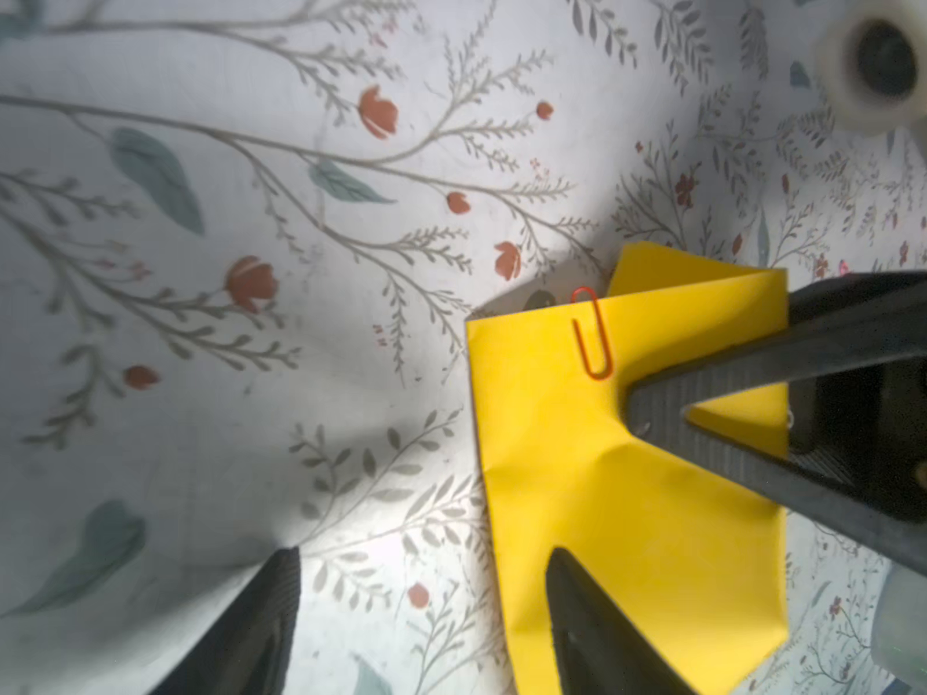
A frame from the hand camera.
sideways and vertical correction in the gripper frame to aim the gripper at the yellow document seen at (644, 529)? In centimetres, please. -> right by 7.6, down by 2.3
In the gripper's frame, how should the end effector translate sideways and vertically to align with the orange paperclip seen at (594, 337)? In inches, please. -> right by 2.1, up by 1.4
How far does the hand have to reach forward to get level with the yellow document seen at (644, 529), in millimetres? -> 29
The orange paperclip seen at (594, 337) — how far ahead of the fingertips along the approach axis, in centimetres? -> 4.7
